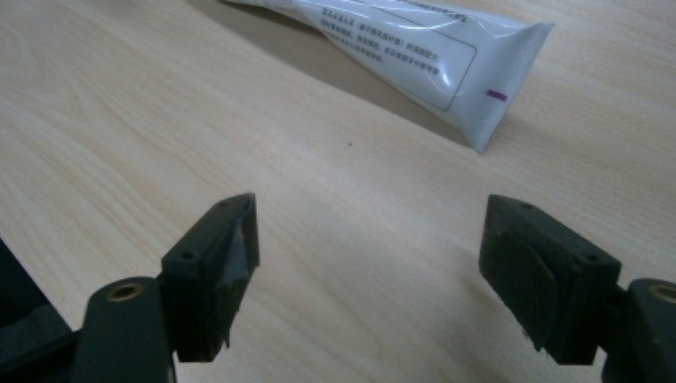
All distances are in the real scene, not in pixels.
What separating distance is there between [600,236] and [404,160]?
2.88 inches

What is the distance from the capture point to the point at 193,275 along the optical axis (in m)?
0.062

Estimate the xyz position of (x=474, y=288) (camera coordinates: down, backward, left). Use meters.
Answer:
(0.033, -0.118, -0.047)

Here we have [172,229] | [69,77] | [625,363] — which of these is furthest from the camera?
[69,77]

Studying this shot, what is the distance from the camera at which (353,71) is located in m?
0.166

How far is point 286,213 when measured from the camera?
141mm

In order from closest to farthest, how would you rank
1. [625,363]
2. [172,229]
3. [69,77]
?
[625,363] → [172,229] → [69,77]

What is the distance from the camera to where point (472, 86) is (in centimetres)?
12.6

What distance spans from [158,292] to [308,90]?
12.5 cm

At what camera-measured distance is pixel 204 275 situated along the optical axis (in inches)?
2.47

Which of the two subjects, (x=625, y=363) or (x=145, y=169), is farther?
(x=145, y=169)

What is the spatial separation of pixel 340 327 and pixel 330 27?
11.7 cm

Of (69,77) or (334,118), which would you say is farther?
(69,77)

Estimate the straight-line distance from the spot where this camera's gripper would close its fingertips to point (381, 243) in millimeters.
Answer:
23

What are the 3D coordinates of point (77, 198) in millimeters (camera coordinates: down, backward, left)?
(4, -162, 122)

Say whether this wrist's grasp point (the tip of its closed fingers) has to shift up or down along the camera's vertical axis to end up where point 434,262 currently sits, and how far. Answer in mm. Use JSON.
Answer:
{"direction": "down", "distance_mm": 19}

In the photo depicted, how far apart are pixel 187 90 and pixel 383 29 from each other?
0.352ft

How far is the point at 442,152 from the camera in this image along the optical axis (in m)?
0.141

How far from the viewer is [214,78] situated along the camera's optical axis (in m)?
0.180

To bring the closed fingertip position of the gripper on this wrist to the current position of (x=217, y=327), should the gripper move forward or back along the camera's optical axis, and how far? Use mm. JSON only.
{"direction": "back", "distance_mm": 44}

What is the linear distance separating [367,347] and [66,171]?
0.166m

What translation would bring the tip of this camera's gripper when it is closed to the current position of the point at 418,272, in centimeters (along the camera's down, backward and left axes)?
(2.2, -1.1, -2.0)

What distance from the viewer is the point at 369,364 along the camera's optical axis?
0.114m

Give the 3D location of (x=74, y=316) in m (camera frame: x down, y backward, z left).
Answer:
(0.049, -0.135, 0.103)

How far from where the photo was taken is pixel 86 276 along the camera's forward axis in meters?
0.144

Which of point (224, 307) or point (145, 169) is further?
point (145, 169)

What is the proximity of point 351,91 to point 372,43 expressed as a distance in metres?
0.029
